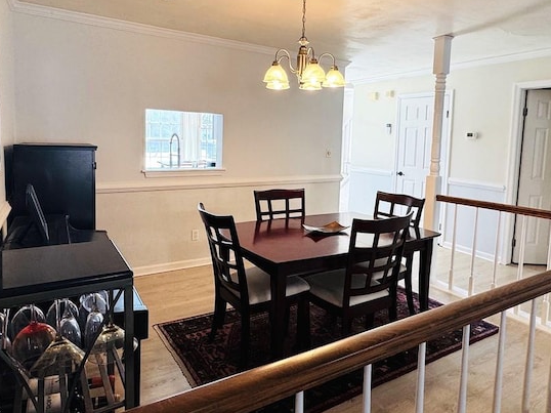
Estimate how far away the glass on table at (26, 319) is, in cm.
120.8
